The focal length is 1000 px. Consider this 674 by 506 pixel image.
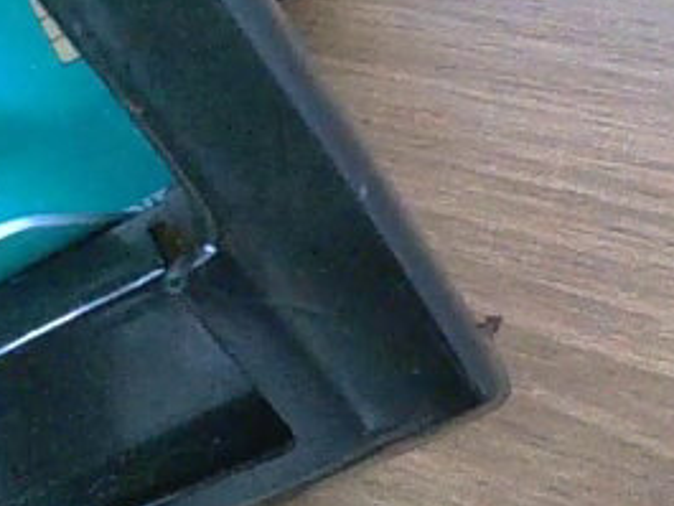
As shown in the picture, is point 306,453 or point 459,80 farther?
point 459,80

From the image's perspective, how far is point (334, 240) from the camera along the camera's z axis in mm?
62

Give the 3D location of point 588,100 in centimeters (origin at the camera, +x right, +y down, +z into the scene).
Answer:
(2.6, -1.6, 10.4)

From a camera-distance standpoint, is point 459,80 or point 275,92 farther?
point 459,80

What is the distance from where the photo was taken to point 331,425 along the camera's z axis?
0.234 ft

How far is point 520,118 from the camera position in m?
0.106

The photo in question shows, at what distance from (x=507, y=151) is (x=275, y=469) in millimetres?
48

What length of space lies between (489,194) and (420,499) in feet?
0.108

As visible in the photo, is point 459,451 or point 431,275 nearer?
point 431,275

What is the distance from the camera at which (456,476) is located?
0.103m

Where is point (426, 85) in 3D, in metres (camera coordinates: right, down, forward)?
(0.010, -0.018, 0.110)

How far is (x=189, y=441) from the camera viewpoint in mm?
75

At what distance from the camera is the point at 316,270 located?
6.3cm

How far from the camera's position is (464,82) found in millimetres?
109

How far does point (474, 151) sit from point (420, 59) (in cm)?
1.2

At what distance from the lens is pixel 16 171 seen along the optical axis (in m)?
0.107

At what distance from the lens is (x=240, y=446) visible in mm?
75

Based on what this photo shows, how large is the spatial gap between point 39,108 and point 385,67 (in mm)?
38

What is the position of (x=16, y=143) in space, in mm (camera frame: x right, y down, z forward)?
(-34, -12, 107)

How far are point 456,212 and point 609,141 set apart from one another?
0.057ft

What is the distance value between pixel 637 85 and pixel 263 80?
58mm
